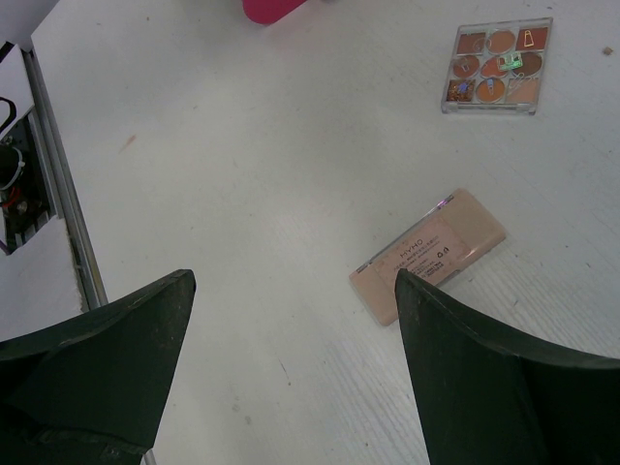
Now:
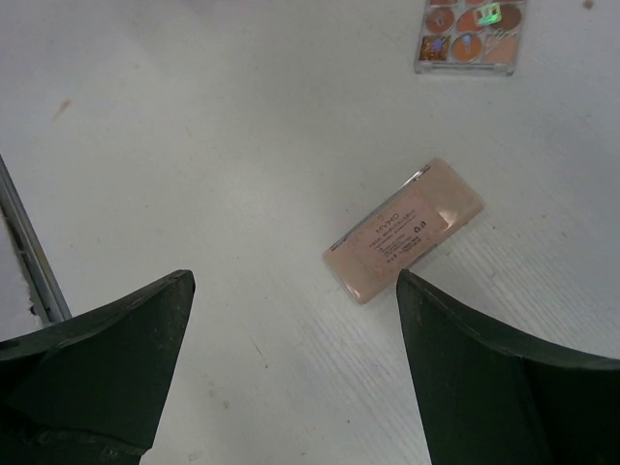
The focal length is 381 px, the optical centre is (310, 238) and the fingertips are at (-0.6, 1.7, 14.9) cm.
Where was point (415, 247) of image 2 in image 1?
[437, 272]
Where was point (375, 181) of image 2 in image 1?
[402, 210]
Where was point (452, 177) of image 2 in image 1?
[475, 207]
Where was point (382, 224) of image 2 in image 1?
[406, 249]
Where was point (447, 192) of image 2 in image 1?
[469, 220]
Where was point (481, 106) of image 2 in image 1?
[505, 142]
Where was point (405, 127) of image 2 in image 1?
[431, 160]
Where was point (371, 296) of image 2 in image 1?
[394, 319]
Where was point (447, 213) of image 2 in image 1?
[469, 240]
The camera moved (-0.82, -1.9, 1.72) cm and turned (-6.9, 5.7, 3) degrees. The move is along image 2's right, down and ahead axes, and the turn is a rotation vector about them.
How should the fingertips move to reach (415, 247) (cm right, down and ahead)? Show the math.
Same point in image 1: (437, 272)
Lens distortion: small
Corrected for the turn = (437, 272) rotated by (6.9, -5.7, -3) degrees = (396, 220)
Parallax in y = 220 - 247 = -27 px
Pixels from centre = 220 - 238 = -18 px
Depth = (focal length * move down - pixels from centre * move ahead) / parallax = (381 * (-1.9) - (-18) * 1.72) / (-27) = (-723.9 - (-30.96)) / (-27) = -692.94 / (-27) = 25.7 cm
Right of the camera = (x - centre x) * depth / focal length = (415 - 310) * 25.7 / 381 = 7.1 cm
Down from the camera = (y - centre y) * depth / focal length = (247 - 238) * 25.7 / 381 = 0.6 cm
Offset = (right, down, depth) - fingertips = (7.1, 0.6, 25.7) - (-0.6, 1.7, 14.9) = (7.7, -1.1, 10.8) cm
Between the fingers? no
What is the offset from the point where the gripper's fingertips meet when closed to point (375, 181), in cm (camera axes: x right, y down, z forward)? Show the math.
Same point in image 1: (402, 210)
Lens distortion: small
Corrected for the turn = (402, 210) rotated by (6.9, -5.7, -3) degrees = (361, 160)
Parallax in y = 160 - 181 = -21 px
Pixels from centre = 160 - 238 = -78 px
Depth = (focal length * move down - pixels from centre * move ahead) / parallax = (381 * (-1.9) - (-78) * 1.72) / (-21) = (-723.9 - (-134.16)) / (-21) = -589.74 / (-21) = 28.1 cm
Right of the camera = (x - centre x) * depth / focal length = (375 - 310) * 28.1 / 381 = 4.8 cm
Down from the camera = (y - centre y) * depth / focal length = (181 - 238) * 28.1 / 381 = -4.2 cm
Offset = (right, down, depth) - fingertips = (4.8, -4.2, 28.1) - (-0.6, 1.7, 14.9) = (5.4, -5.9, 13.2) cm
Between the fingers? no
